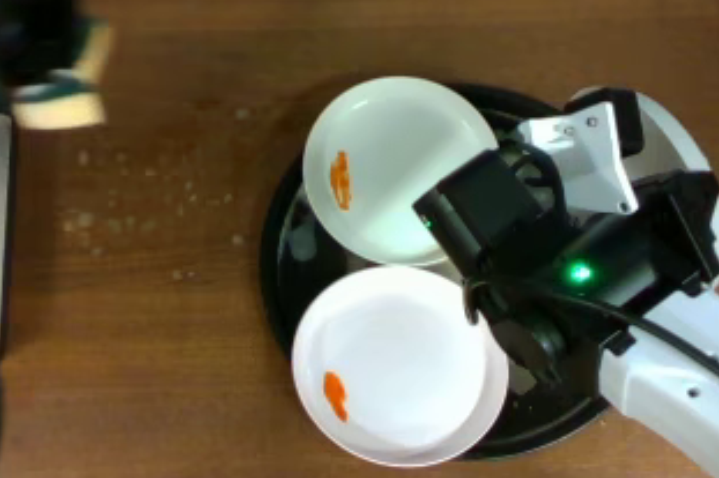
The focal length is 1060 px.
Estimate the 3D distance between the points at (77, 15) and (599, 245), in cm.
36.2
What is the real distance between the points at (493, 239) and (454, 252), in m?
0.039
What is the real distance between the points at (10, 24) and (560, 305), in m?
0.366
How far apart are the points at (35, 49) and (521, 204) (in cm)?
32.5
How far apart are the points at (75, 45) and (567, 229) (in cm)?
33.0
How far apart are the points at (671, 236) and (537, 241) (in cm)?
10.2
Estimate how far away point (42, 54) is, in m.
0.677
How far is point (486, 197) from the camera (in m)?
0.587
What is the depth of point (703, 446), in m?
0.486
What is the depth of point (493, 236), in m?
0.582
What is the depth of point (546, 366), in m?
0.531
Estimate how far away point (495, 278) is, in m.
0.601
